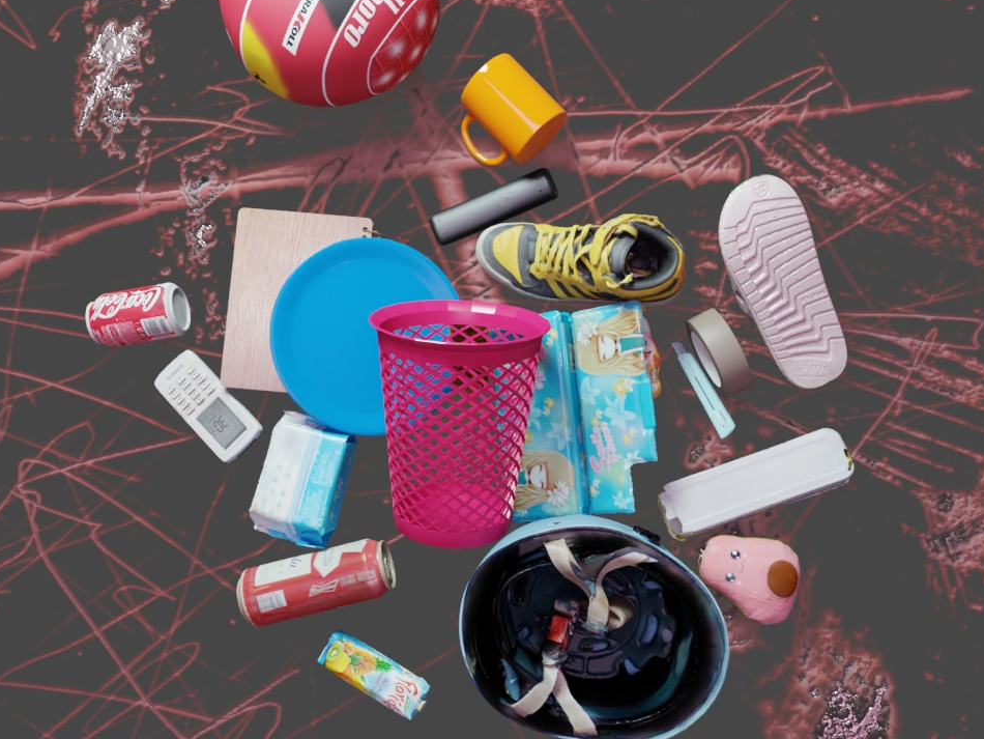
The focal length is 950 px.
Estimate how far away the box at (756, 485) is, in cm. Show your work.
Opposite edges: (663, 516), (848, 451)
Physical size across the view ~ 21.4 cm
Size in pixels = sqrt((848 - 663)**2 + (516 - 451)**2) = 196 px
Depth = focal length * physical size / size in pixels = 950 * 21.4 / 196 = 103.7 cm
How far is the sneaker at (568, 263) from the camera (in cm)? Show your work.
Opposite edges: (476, 257), (685, 257)
Physical size across the view ~ 22.8 cm
Size in pixels = 685 - 476 = 209 px
Depth = focal length * physical size / size in pixels = 950 * 22.8 / 209 = 103.6 cm
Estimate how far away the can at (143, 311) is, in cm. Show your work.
Opposite edges: (86, 325), (190, 306)
Physical size across the view ~ 12.4 cm
Size in pixels = sqrt((190 - 86)**2 + (325 - 306)**2) = 106 px
Depth = focal length * physical size / size in pixels = 950 * 12.4 / 106 = 111.1 cm
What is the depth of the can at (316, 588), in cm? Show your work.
Opposite edges: (236, 601), (393, 562)
Physical size across the view ~ 18.1 cm
Size in pixels = sqrt((393 - 236)**2 + (601 - 562)**2) = 162 px
Depth = focal length * physical size / size in pixels = 950 * 18.1 / 162 = 106.1 cm
